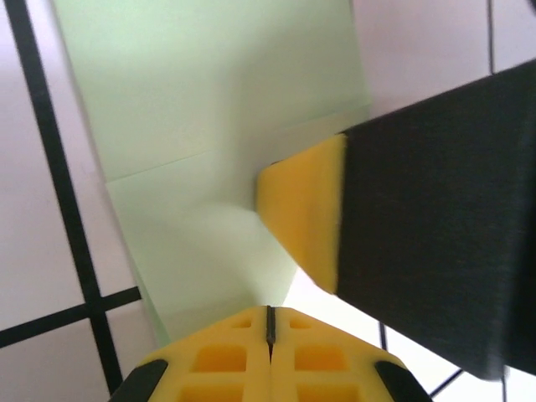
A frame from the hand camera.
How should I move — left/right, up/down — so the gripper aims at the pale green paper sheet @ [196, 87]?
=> left: 0.021m, up: 0.060m
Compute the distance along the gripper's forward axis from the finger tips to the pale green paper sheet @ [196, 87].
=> approximately 0.028m
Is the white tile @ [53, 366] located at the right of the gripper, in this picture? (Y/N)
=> N
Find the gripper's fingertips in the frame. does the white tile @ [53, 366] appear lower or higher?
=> lower
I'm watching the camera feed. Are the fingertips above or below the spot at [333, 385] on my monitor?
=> above
